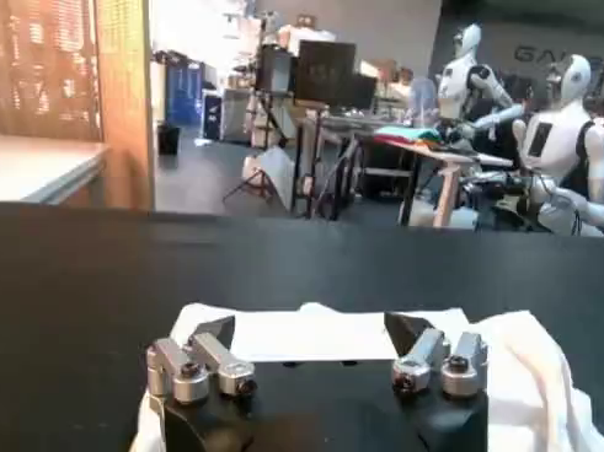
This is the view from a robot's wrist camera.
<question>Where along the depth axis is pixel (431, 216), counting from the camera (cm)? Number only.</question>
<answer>293.4</answer>
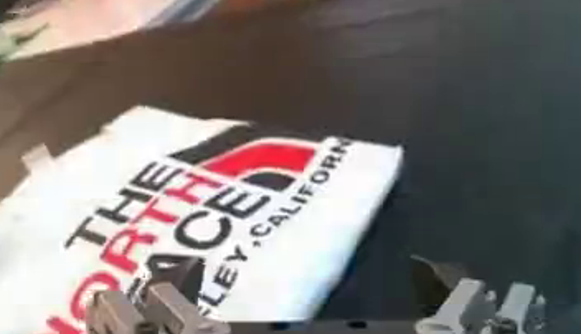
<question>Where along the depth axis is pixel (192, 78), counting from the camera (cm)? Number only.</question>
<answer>58.6</answer>
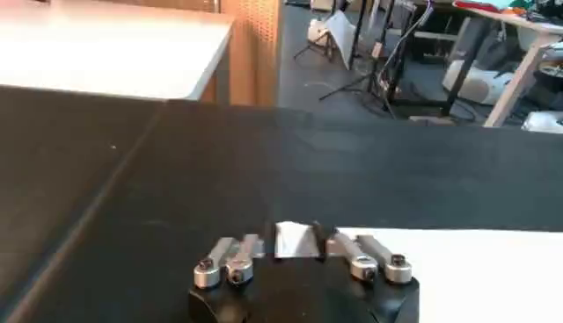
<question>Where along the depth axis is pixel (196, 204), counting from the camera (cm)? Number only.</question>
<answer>23.2</answer>
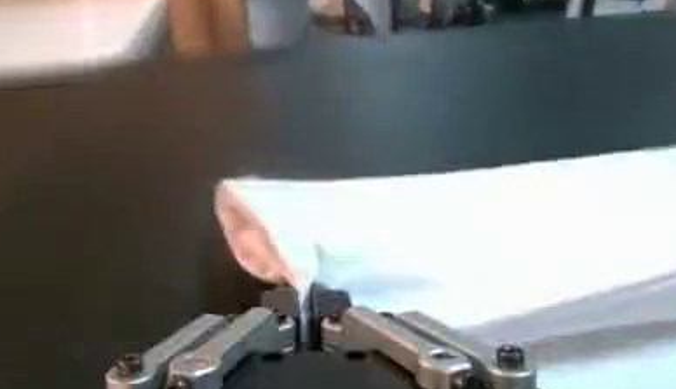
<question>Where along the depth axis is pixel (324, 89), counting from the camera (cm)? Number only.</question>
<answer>48.2</answer>
